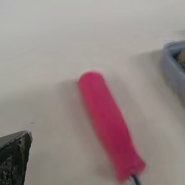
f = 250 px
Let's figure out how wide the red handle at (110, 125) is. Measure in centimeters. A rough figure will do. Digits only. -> 2
